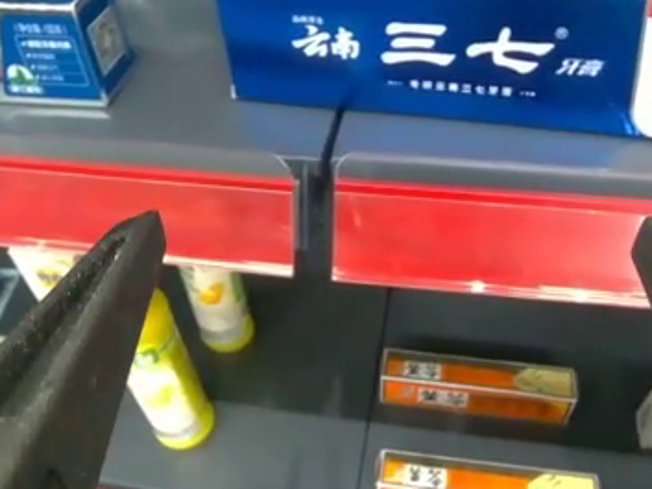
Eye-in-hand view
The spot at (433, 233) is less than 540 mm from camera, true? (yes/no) yes
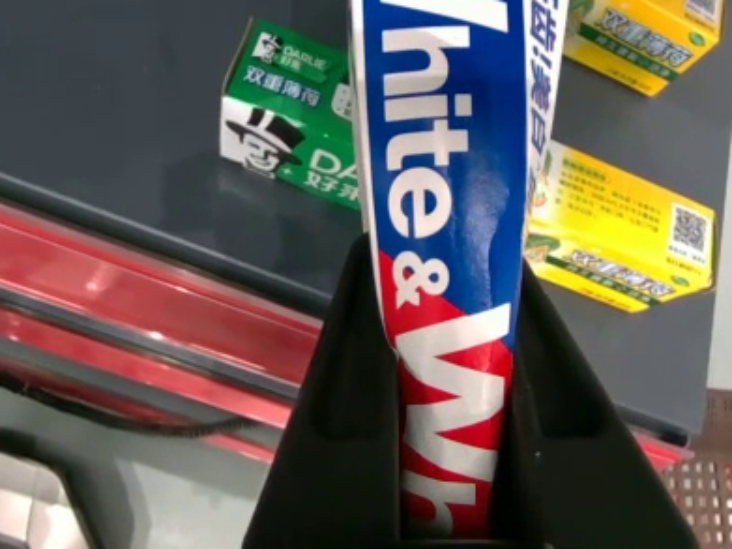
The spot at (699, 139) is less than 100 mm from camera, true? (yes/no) no
